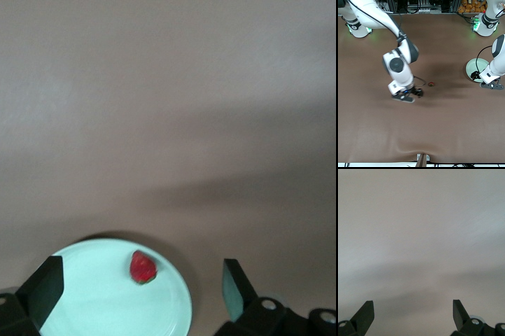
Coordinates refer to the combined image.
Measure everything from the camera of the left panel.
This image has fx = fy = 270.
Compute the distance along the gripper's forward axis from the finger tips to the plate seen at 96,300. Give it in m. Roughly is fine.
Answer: About 0.16 m
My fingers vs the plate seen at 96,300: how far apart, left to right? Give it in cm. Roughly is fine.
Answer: Left 7 cm
